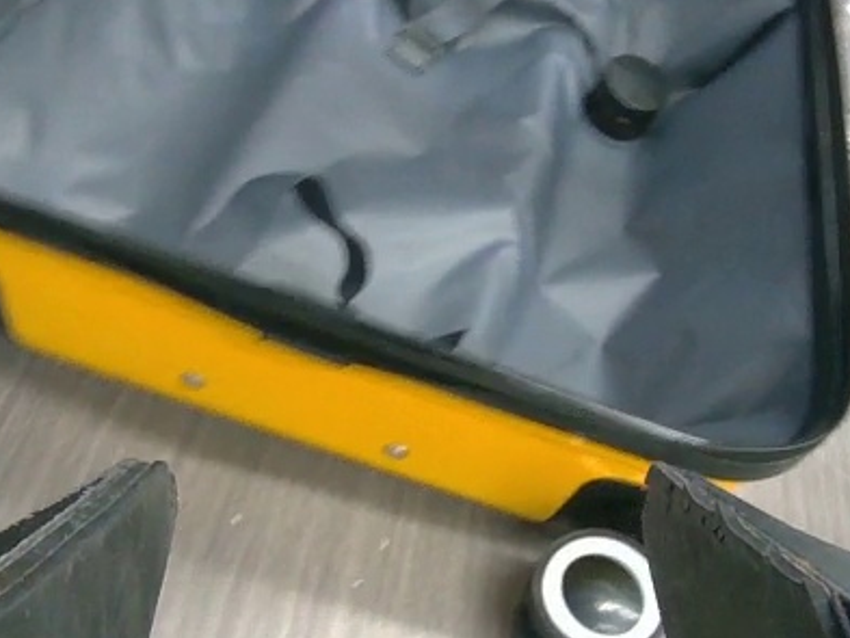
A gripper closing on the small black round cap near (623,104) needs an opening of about 4.3 cm.
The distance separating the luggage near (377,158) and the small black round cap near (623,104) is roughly 17.4 cm.
